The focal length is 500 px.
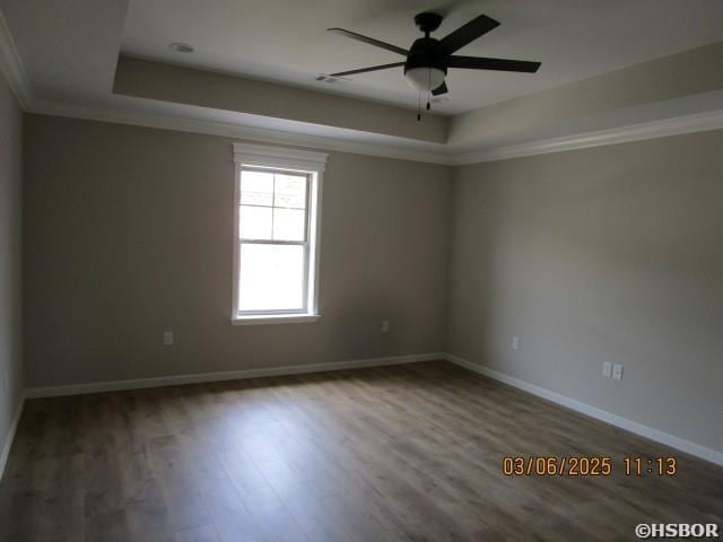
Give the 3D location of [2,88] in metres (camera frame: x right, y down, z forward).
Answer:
(-2.05, -1.04, 2.85)

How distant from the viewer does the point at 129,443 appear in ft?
10.7

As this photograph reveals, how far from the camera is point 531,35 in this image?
290cm

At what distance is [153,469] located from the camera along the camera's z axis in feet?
9.61

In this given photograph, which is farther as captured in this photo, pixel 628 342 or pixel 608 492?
pixel 628 342

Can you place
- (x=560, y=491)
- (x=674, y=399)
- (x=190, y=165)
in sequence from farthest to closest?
1. (x=190, y=165)
2. (x=674, y=399)
3. (x=560, y=491)

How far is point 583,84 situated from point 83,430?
4.30 meters

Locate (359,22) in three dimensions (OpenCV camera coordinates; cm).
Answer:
(-1, -141, 283)

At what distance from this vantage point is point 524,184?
15.9 feet

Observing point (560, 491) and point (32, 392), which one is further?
point (32, 392)

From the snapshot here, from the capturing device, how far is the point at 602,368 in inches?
162

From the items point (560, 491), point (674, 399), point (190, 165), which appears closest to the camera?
point (560, 491)

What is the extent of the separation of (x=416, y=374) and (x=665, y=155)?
299 cm

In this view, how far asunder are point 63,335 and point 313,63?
293cm

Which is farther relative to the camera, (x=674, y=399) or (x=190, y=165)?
(x=190, y=165)

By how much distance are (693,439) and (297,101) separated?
3941 mm

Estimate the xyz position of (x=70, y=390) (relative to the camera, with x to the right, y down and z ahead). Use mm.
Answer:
(-2390, 979, 4094)

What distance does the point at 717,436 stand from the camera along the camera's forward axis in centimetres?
335

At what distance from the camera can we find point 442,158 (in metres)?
5.64

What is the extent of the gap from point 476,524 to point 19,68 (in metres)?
3.67

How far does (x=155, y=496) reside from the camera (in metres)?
2.63

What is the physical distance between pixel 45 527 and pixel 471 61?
3.03 m

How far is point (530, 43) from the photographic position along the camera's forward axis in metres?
3.01
